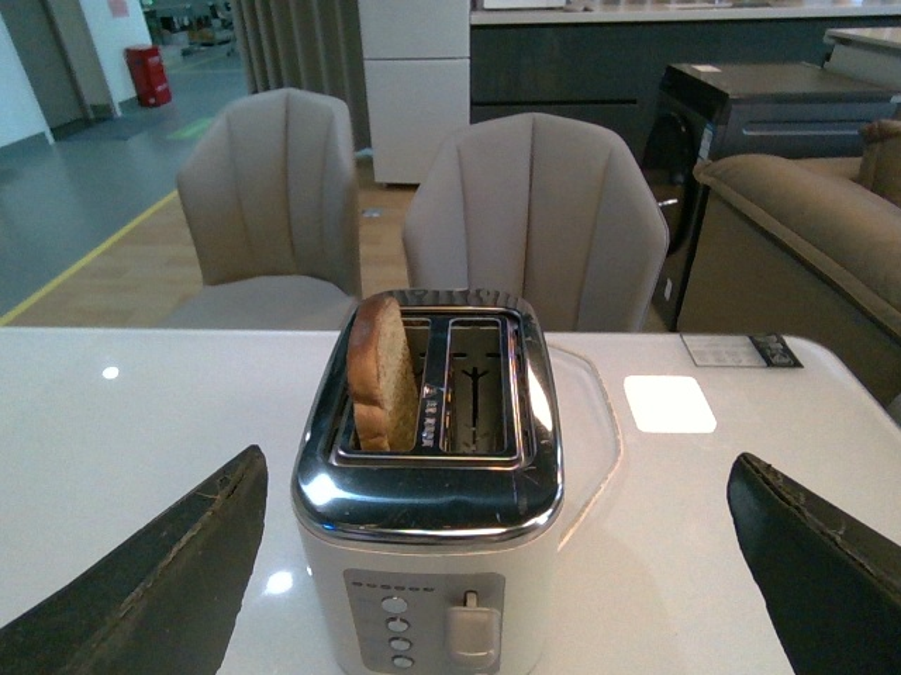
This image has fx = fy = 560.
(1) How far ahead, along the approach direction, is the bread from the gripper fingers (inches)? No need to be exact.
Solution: About 8 inches
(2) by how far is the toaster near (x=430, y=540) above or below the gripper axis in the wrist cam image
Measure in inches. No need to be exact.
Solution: 6 inches down
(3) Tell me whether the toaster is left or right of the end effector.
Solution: Left
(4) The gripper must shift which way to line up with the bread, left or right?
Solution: Left
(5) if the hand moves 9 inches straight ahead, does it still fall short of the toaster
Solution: No
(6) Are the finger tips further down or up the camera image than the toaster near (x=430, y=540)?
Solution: Up
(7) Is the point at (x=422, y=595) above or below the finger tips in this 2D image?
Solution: Below
